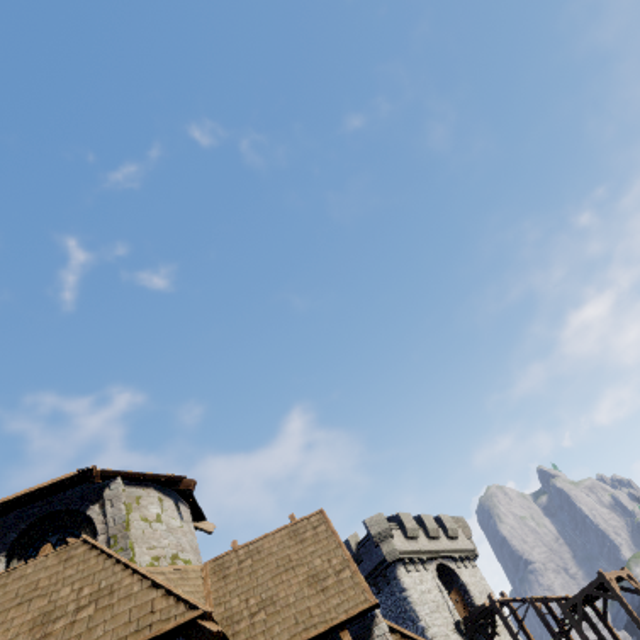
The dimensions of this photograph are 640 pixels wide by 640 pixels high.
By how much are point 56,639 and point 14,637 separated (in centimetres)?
90

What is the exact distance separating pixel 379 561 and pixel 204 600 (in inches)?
1044

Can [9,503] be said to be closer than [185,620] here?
No

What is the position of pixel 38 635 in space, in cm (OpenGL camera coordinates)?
(-397, -458, -815)

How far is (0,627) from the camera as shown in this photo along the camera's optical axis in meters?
8.67

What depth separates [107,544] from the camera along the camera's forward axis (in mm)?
12883

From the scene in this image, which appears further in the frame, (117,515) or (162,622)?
(117,515)

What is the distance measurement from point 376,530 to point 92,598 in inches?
1181

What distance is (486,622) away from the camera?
115ft

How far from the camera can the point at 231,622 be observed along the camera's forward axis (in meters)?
10.8

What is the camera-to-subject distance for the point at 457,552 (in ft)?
130

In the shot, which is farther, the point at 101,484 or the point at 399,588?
the point at 399,588

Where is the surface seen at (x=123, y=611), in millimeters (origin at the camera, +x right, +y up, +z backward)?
(-2775, -4263, -8077)

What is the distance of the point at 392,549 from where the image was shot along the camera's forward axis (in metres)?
35.2

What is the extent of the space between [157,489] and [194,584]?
320 centimetres

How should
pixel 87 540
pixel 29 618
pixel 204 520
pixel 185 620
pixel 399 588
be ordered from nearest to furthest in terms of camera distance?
pixel 185 620
pixel 29 618
pixel 87 540
pixel 204 520
pixel 399 588

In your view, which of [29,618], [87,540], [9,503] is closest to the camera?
[29,618]

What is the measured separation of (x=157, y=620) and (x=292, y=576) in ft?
14.5

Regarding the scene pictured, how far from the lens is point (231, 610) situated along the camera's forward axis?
11.1 meters

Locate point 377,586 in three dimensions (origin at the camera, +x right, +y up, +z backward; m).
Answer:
(3.99, -17.81, -35.37)

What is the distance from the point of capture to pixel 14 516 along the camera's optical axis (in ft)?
44.9

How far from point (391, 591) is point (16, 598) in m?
30.1

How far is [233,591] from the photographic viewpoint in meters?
11.7
